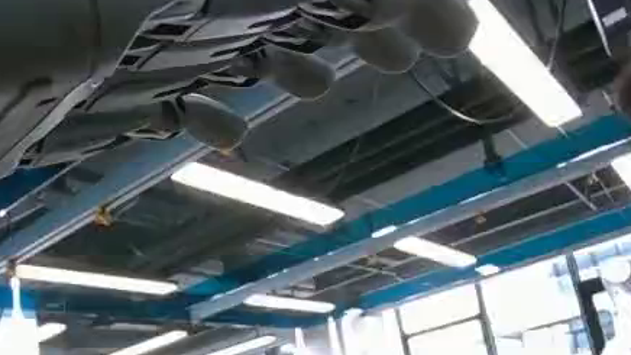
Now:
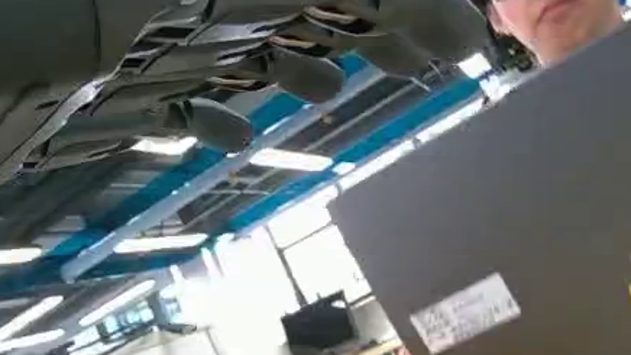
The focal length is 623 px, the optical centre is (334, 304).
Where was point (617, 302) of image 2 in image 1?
out of view
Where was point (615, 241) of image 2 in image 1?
out of view
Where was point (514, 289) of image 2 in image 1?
out of view
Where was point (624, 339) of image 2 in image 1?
out of view
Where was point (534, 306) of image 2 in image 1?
out of view
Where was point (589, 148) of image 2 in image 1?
out of view
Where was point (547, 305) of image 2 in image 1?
out of view
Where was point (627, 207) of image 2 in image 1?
out of view
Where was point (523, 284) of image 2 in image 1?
out of view
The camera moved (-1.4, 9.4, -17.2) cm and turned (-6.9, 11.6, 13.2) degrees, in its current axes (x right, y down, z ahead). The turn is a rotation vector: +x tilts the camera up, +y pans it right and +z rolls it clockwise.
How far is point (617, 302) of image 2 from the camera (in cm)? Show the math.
Match in image 1: out of view, so can't triangulate
Depth by eye ≈ 37.0 cm
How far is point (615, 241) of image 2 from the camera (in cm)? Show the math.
Match in image 1: out of view, so can't triangulate
Depth by eye ≈ 36.1 cm
